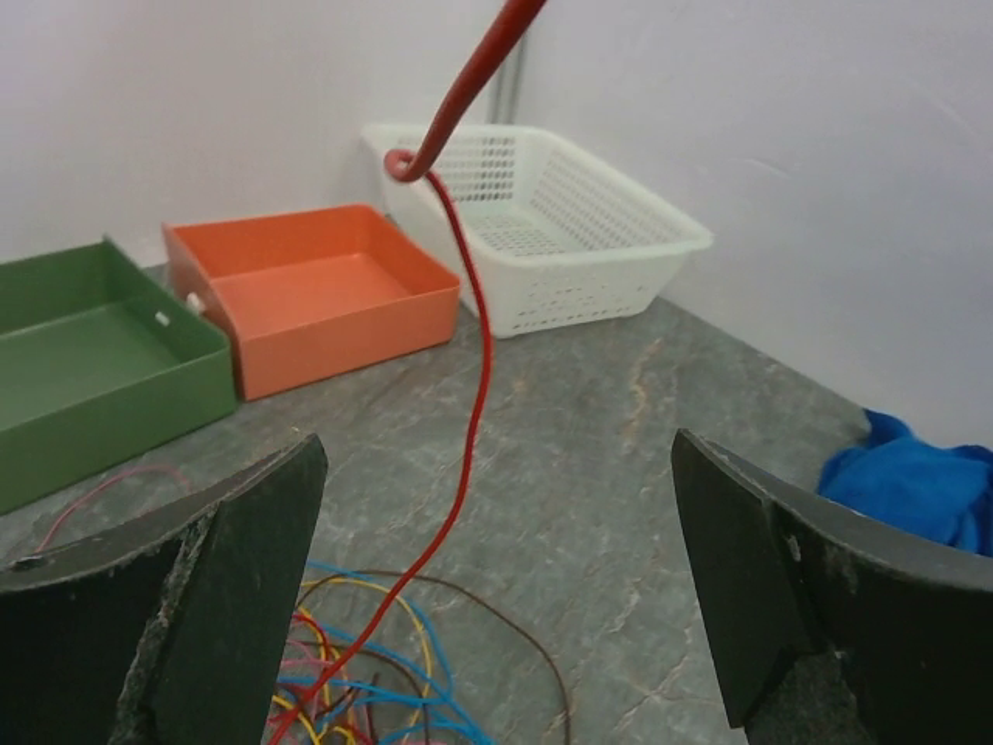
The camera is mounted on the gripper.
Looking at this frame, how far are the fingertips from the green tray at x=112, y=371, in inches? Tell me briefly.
The green tray at x=112, y=371 lies roughly 16.6 inches from the fingertips.
